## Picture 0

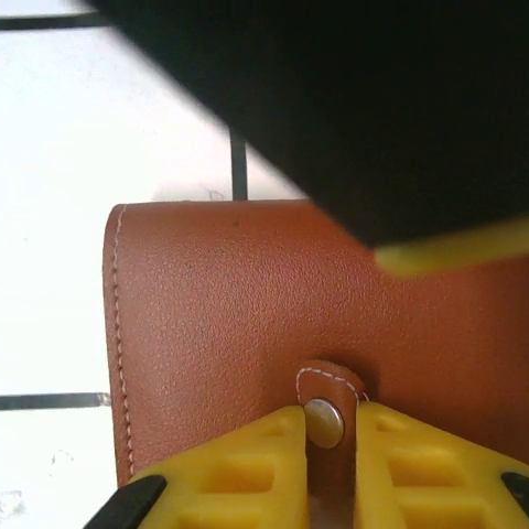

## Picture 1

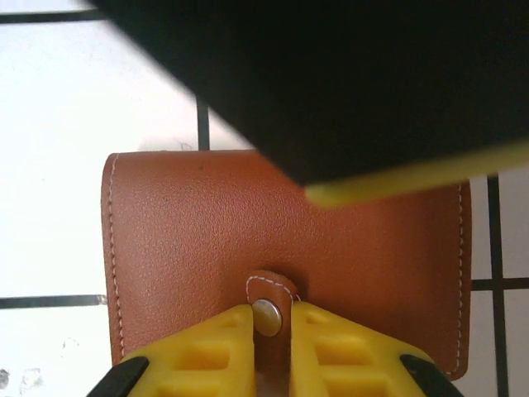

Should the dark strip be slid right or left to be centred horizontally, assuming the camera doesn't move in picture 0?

right

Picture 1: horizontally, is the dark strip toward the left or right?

left

